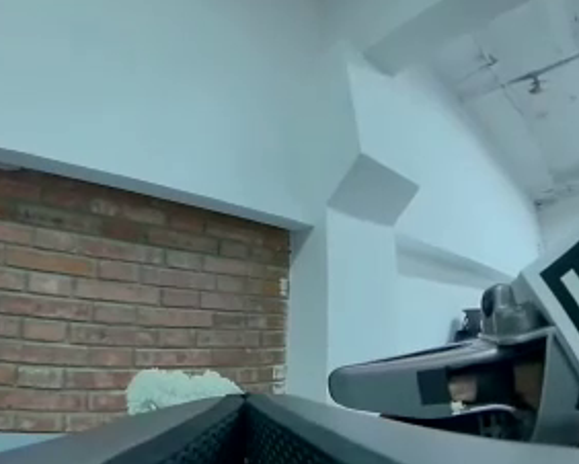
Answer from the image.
Operator: Does the spot at column 13, row 83 appear closer to the camera than the spot at column 222, row 105 in this picture?
Robot: Yes
Operator: For this image, determine the depth of the spot at column 473, row 315.
Robot: Roughly 2.021 m
Operator: distance from camera to the spot at column 417, row 13?
Robot: Roughly 1.038 m
Operator: Depth order question: does the spot at column 11, row 181 come after the spot at column 237, row 23 going away from the camera?
Robot: No
